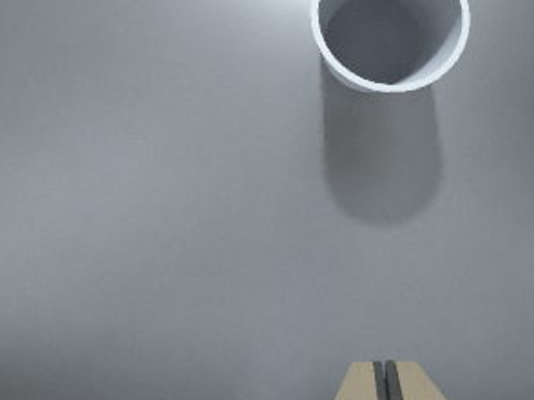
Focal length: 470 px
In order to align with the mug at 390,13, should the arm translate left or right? Right.
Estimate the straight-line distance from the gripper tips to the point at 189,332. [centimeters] 26.0 centimetres.
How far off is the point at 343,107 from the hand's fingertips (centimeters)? 21.3 centimetres.
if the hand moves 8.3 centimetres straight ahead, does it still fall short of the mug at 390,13 Yep.
